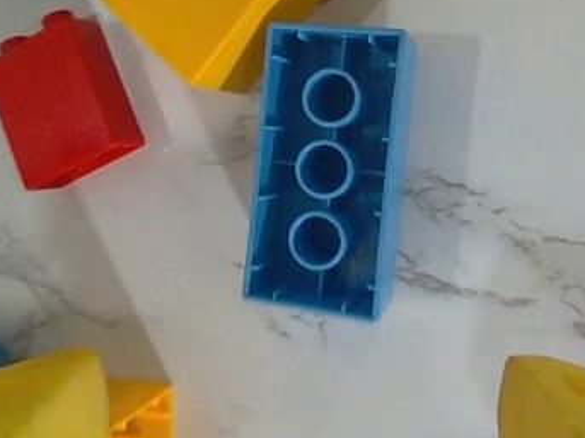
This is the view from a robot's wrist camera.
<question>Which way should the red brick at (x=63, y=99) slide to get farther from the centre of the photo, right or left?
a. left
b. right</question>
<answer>a.</answer>
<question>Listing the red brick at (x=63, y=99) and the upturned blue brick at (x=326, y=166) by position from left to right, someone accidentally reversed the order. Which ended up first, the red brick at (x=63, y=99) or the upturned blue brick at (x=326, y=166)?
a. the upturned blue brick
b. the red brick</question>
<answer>a.</answer>
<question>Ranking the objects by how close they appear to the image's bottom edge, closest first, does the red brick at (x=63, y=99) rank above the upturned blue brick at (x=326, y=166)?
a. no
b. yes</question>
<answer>a.</answer>
